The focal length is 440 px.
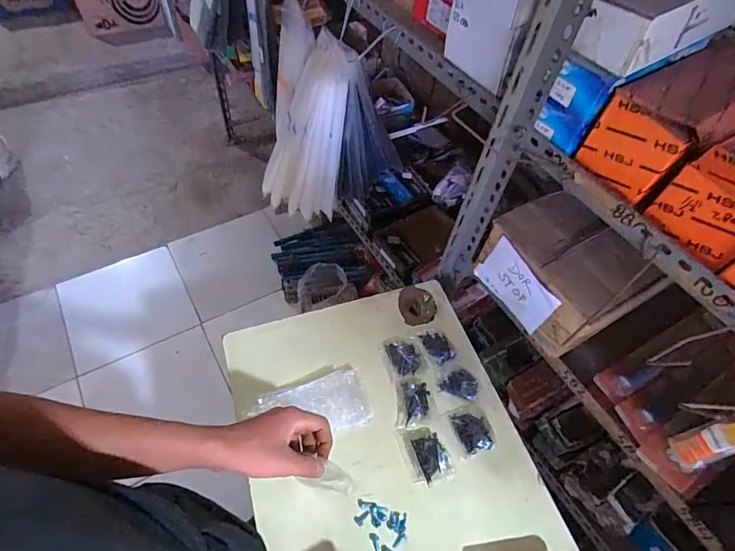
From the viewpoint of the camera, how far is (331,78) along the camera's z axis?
829 mm

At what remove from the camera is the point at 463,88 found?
2.060 ft

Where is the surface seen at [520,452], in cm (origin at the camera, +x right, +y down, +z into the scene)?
(22.7, 26.2, 64.8)

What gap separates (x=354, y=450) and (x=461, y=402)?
181mm

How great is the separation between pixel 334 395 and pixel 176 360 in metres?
1.052

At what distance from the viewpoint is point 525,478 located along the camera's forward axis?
62.5cm

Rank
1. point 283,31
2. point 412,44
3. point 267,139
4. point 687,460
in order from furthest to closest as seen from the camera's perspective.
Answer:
point 267,139, point 283,31, point 412,44, point 687,460

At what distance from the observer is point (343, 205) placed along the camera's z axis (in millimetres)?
1135

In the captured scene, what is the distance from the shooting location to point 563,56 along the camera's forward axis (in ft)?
1.627

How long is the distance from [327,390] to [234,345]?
184 mm

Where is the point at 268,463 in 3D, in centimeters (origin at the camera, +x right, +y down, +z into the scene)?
(-10.5, 19.9, 46.3)

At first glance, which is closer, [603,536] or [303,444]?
[303,444]

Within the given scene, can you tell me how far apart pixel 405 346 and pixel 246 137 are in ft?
6.186

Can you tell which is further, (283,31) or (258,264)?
(258,264)

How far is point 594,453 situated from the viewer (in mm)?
815

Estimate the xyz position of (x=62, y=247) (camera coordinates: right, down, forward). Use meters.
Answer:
(-1.210, -0.110, 1.738)

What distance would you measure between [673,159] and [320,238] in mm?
1426

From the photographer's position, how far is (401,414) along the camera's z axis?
2.196ft

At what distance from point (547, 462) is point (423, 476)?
37.1 centimetres

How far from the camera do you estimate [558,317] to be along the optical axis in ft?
2.058

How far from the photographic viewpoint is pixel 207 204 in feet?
6.160

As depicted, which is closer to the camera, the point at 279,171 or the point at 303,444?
the point at 303,444

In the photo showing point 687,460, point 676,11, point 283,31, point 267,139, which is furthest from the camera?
point 267,139
